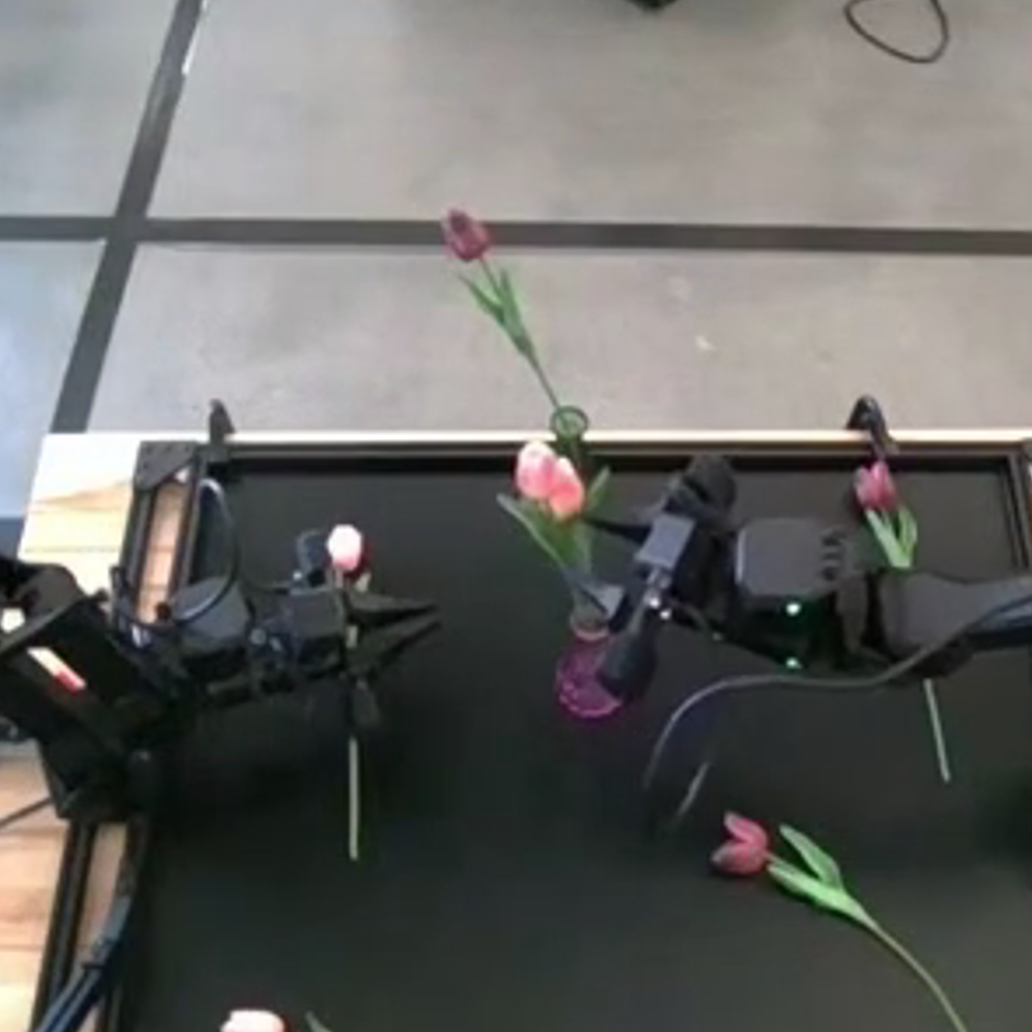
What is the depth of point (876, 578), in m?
0.765
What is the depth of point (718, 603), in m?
0.772
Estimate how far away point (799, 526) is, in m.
0.707
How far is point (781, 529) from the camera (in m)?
0.708
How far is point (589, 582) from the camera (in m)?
0.819
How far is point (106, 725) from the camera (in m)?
0.903
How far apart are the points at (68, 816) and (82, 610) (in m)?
0.272
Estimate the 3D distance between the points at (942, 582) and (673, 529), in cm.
18.3
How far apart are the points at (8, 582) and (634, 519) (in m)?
0.438
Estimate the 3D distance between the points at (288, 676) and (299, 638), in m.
0.052
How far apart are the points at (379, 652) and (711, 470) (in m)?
0.333
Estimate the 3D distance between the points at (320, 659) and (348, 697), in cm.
4.0
